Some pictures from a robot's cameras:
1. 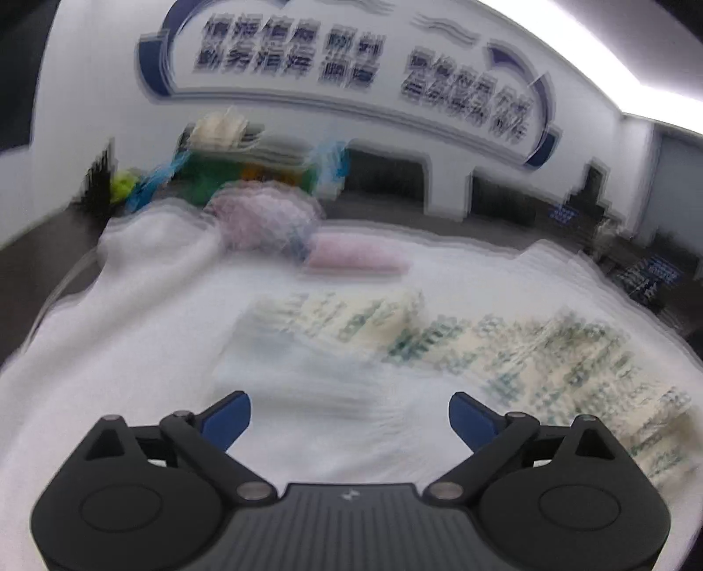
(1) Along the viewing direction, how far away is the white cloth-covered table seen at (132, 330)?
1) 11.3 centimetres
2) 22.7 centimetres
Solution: 2)
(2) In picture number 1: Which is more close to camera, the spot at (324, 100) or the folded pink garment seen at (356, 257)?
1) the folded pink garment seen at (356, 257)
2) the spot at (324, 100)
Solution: 1)
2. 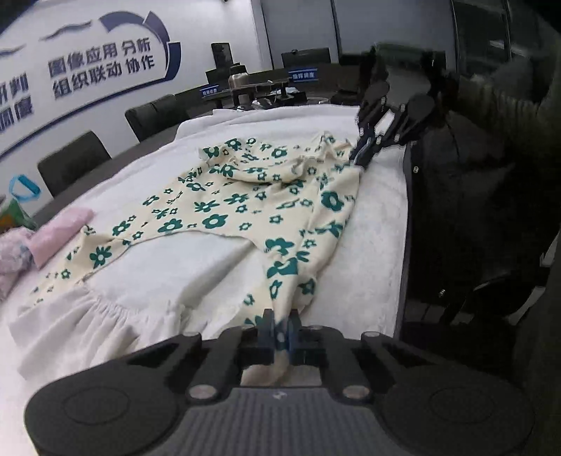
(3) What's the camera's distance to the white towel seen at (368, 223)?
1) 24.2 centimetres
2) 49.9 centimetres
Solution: 1)
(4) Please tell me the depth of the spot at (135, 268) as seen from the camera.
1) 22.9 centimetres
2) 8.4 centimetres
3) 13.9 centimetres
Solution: 1)
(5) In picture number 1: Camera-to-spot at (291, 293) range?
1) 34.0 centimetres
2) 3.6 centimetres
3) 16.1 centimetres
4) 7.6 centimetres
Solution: 1)
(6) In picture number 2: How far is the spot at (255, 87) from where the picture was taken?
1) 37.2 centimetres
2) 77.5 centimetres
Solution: 2)
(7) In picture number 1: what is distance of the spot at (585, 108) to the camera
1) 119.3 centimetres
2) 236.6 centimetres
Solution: 2)
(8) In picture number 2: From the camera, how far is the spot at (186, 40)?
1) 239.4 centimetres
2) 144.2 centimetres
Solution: 1)
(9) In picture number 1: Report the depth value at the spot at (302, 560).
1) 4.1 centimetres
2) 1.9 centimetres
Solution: 1)
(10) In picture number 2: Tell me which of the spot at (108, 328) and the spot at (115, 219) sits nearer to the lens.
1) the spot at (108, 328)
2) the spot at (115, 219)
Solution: 1)
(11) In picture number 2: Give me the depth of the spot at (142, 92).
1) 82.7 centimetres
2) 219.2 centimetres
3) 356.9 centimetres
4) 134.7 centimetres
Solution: 2)
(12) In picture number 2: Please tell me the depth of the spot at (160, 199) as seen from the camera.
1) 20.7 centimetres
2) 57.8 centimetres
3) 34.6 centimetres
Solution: 3)
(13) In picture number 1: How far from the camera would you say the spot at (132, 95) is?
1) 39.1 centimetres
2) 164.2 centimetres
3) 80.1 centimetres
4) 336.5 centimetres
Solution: 2)
